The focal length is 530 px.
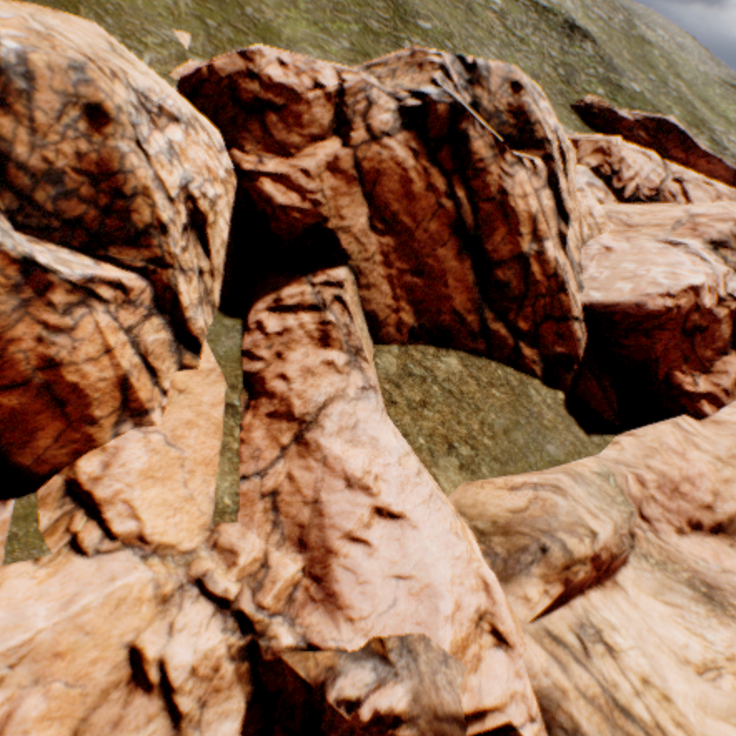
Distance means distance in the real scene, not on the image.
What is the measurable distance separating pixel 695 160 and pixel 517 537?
3888cm

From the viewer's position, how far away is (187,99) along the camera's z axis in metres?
17.5

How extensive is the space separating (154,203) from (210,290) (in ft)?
11.1

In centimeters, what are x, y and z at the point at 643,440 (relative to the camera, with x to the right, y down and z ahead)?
(1018, 267, 1927)

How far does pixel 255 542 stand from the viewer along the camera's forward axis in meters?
12.4

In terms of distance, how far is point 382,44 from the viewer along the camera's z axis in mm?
31902

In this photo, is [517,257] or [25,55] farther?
[517,257]

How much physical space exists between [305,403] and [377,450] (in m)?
2.31

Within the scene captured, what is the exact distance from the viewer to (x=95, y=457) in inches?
475

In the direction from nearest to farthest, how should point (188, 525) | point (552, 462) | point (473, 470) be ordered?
1. point (188, 525)
2. point (473, 470)
3. point (552, 462)

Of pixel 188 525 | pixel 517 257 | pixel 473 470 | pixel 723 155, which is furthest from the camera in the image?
pixel 723 155

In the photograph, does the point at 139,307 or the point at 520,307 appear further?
the point at 520,307

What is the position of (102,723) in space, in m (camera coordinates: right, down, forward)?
(-4.50, 6.05, 9.31)

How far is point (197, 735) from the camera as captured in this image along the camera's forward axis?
32.5ft

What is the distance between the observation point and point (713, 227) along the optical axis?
24.3 meters

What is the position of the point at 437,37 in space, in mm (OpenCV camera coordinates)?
(4670, -22077, 35233)

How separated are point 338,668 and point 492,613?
338 cm

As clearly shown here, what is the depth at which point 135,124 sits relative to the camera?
1249 cm

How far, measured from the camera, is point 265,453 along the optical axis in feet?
45.2

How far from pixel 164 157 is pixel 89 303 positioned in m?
4.27

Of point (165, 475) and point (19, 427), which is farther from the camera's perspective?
point (165, 475)

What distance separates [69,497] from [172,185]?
24.9 ft

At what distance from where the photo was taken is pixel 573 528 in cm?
1337
